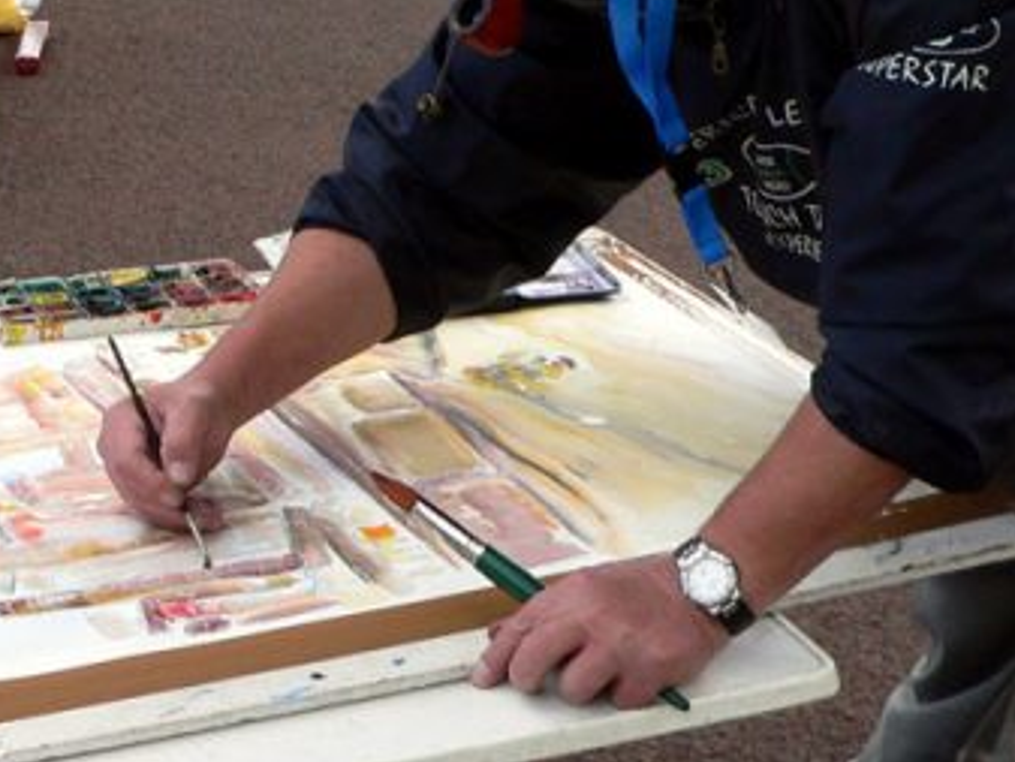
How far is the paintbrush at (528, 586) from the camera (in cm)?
234.0
